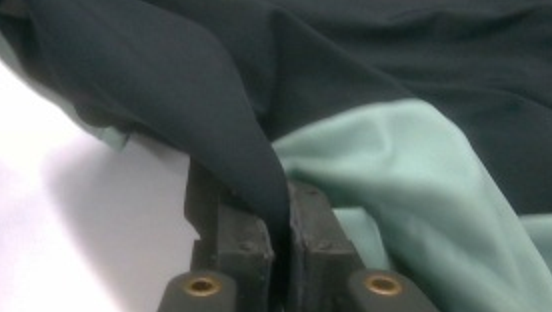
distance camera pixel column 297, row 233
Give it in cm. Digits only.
8
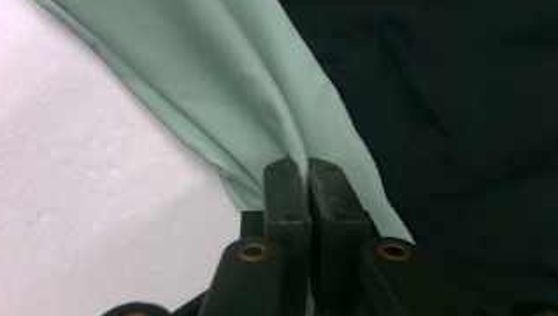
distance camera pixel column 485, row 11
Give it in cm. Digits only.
12
